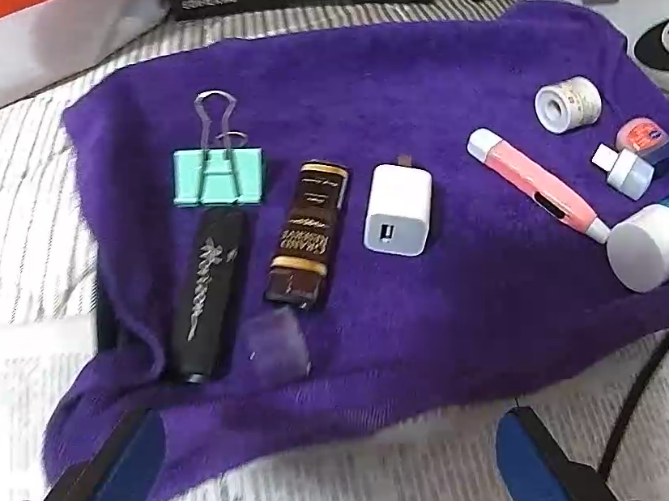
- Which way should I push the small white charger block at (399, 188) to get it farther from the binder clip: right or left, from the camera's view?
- right
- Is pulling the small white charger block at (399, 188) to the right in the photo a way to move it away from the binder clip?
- yes
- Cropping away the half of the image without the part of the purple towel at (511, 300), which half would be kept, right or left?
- right
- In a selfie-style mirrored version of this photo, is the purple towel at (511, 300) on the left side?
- yes
